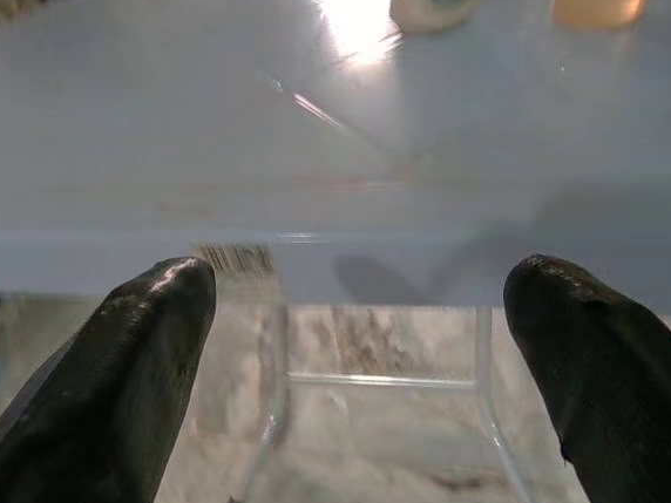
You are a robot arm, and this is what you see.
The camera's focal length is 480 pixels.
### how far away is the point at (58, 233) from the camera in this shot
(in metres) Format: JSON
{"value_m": 0.197}

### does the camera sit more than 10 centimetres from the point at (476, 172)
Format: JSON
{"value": true}

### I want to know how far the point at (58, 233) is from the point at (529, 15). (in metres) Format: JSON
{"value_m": 0.293}

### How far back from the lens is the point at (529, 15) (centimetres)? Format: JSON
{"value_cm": 30.0}

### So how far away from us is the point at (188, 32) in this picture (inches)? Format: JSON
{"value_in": 15.2}

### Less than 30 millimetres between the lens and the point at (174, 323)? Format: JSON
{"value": false}

